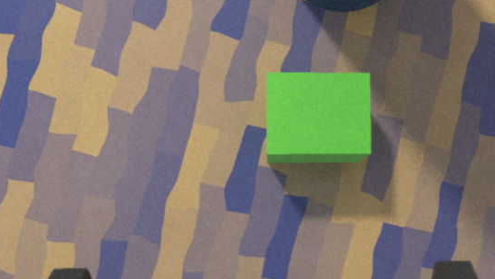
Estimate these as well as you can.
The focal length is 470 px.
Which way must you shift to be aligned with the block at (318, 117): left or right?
Right.
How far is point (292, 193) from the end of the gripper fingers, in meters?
0.115 m.
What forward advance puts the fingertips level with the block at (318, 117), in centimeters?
9.7 cm.
